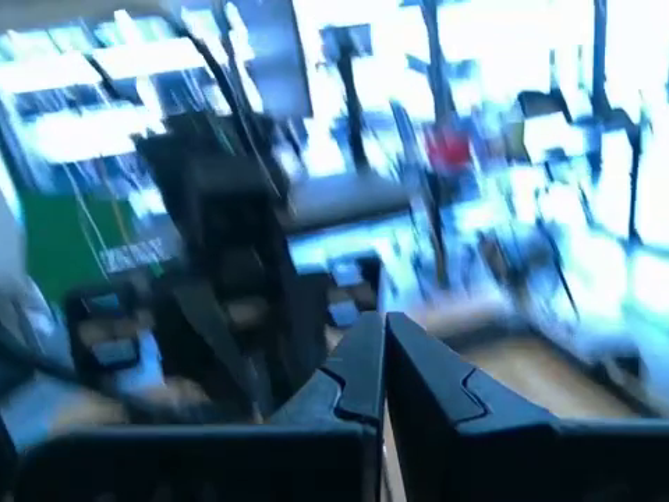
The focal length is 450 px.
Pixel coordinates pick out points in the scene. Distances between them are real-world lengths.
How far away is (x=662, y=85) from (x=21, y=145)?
465.6cm

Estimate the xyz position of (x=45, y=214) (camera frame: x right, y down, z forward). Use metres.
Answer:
(-1.739, -0.222, 2.733)

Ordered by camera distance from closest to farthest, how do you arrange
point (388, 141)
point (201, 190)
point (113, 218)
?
point (201, 190) → point (113, 218) → point (388, 141)

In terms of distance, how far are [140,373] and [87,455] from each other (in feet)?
0.787

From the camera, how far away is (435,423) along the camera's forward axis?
65 millimetres

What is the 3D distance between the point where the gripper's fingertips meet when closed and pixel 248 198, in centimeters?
16.9

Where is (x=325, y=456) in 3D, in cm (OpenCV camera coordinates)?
(-0.1, 1.5, 3.4)

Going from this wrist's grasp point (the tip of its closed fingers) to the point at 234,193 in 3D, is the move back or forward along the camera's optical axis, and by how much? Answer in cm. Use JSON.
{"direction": "forward", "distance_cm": 14.3}

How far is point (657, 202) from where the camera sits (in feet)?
10.860

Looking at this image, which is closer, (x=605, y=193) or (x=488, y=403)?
(x=488, y=403)

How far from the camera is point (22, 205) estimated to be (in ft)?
9.052

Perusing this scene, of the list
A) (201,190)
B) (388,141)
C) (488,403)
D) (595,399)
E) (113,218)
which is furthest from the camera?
(388,141)

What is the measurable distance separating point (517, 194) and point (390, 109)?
1098 millimetres

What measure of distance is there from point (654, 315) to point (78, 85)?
3.595 m

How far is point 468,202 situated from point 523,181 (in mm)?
559

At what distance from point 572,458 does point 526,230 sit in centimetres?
282.7

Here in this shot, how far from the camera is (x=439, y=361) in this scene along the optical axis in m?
0.076

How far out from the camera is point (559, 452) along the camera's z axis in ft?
0.117

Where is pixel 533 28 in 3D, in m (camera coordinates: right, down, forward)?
(1.488, -1.666, 3.306)

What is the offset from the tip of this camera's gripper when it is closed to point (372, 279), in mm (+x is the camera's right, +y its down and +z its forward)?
(11, 0, 181)

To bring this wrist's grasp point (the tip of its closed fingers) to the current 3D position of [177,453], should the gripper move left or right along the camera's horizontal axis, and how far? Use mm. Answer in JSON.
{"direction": "left", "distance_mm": 25}

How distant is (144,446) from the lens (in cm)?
3.4

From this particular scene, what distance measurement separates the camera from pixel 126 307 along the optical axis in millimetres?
241

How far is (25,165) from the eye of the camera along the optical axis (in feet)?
9.758

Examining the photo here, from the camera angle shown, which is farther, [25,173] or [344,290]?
[25,173]

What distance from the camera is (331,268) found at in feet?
0.931

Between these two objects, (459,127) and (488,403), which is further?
(459,127)
